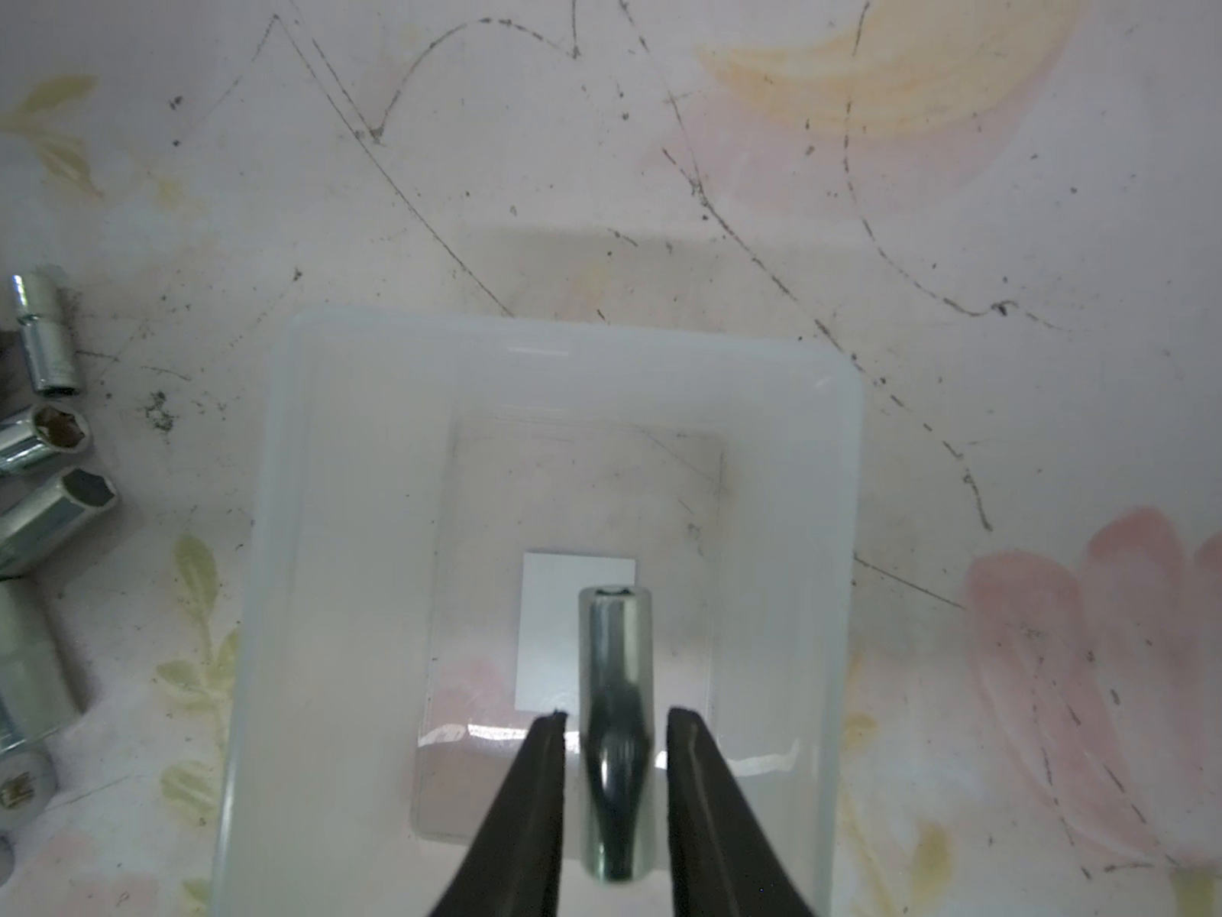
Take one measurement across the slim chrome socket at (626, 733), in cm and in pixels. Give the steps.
True span ≈ 1.3 cm
Edge pixels: (579, 733), (654, 733)
Span in pixels = 654 - 579 = 75 px
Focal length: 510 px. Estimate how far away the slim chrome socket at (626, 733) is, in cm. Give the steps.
Depth = focal length · true span / span in pixels = 510 · 1.3 / 75 = 8.8 cm
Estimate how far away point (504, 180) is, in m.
0.172
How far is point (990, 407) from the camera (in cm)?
16.3
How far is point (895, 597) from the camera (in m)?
0.160
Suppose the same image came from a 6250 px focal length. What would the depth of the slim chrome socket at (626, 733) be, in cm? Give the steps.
Depth = focal length · true span / span in pixels = 6250 · 1.3 / 75 = 108.3 cm
